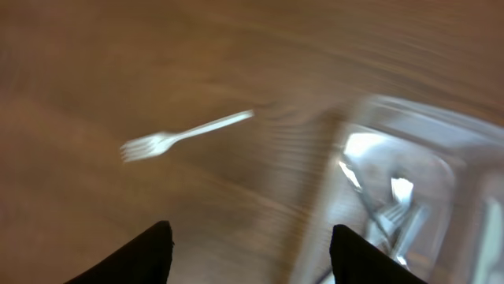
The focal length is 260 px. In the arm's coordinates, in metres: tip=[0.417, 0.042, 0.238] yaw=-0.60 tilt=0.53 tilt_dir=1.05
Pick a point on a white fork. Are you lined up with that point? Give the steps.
White fork: pixel (146, 147)
Where the gripper would land: (260, 182)
Error right in the picture ≈ -0.157 m
Error up in the picture ≈ 0.045 m
Picture right, in the arm's axes = (cos(yaw), sin(yaw)) = (cos(-0.60), sin(-0.60)) = (0.825, -0.565)
Picture up, in the arm's axes = (-sin(yaw), cos(yaw)) = (0.565, 0.825)
Move = error right × picture right + error up × picture up = -0.157 × (0.825, -0.565) + 0.045 × (0.565, 0.825) = (-0.104, 0.126) m
New position = tip + move = (0.417, 0.042) + (-0.104, 0.126) = (0.313, 0.168) m
Length of the move = √((-0.104)² + 0.126²) = 0.163 m
Lined up (within 0.02 m)? 0.163 ≥ 0.02, so no
